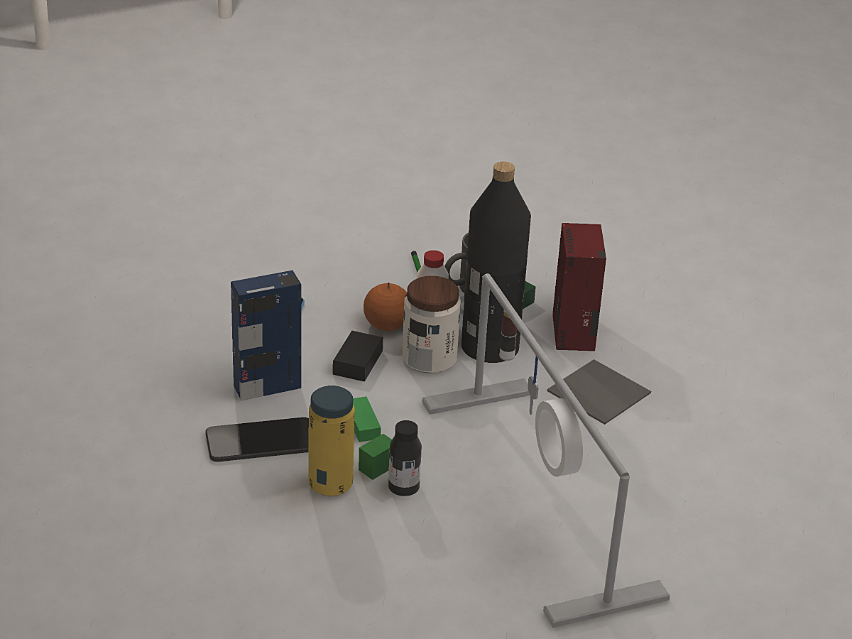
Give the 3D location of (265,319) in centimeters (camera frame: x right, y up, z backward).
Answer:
(-22.4, -0.1, -239.3)

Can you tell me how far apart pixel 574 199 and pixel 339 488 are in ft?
2.903

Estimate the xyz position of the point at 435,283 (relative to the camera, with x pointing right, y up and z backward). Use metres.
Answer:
(0.014, 0.052, -2.501)

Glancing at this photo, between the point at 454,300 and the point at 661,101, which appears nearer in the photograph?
the point at 454,300

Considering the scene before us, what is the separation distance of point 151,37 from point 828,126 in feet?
4.366

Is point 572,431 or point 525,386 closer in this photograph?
point 572,431

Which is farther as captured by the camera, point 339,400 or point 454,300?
point 454,300

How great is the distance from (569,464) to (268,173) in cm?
106.0

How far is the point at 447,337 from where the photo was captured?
249.6 cm

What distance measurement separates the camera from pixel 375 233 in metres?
2.844

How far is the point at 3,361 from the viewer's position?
2510mm

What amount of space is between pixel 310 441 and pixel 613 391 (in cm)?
49.7

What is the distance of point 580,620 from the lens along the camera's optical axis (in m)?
2.119

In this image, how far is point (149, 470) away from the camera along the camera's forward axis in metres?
2.323

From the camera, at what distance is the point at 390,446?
7.466 feet

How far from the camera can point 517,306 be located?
252.0 cm

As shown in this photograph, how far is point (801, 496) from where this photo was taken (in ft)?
7.662
